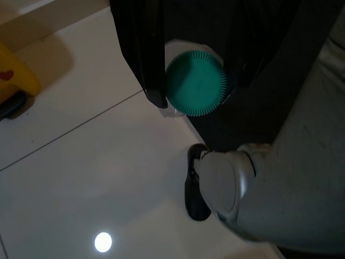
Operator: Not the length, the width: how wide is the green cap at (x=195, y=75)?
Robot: Approximately 2.9 cm.
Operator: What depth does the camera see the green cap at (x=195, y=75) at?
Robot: Approximately 9.5 cm.
